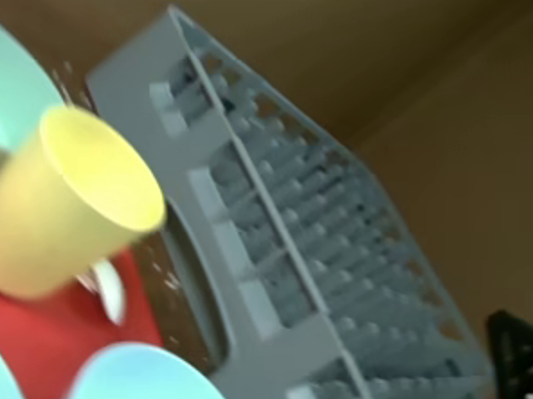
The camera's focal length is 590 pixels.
width of the yellow cup at <67, 205>: 6.2cm
distance camera to the yellow cup at <67, 205>: 26.0cm
the yellow cup at <67, 205> tip-to-tip length: 10.0cm
